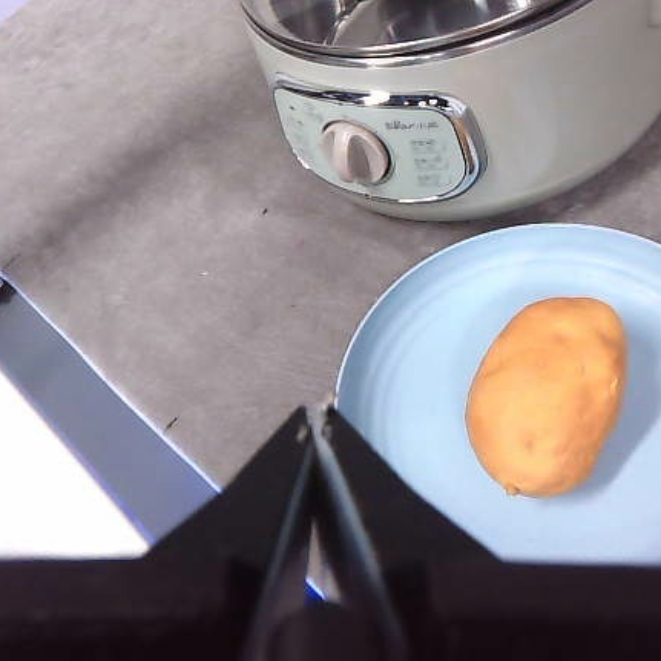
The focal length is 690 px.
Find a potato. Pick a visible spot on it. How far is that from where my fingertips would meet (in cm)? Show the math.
Where the fingertips would meet: at (315, 424), depth ≈ 13.4 cm
Potato: at (543, 401), depth ≈ 28.6 cm
Forward = object depth − fingertip depth = 28.6 − 13.4 = 15.2 cm
Right of the fingertips ≈ 9.4 cm
Down from the fingertips ≈ 2.0 cm
Distance = √(forward² + right² + down²) = √(15.2² + 9.4² + 2.0²) = 18.0 cm
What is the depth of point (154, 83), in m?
0.606
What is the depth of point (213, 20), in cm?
63.0
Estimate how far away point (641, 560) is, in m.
0.293
